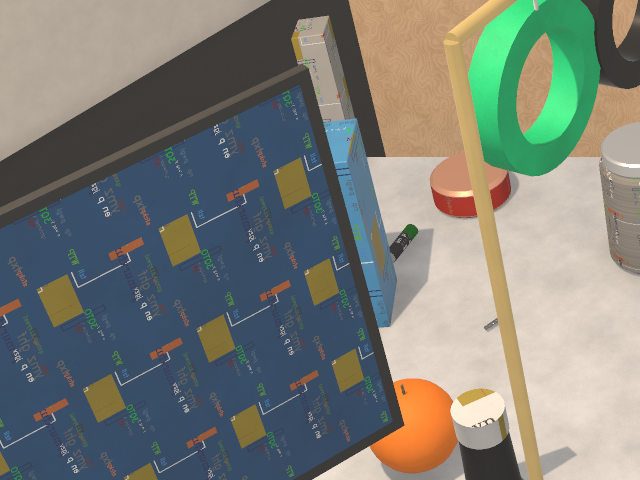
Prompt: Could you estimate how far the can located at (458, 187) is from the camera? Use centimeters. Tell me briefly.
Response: I'd say 134.2 cm.

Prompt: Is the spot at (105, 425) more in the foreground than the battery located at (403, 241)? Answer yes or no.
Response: yes

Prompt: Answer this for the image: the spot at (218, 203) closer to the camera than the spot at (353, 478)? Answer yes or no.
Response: yes

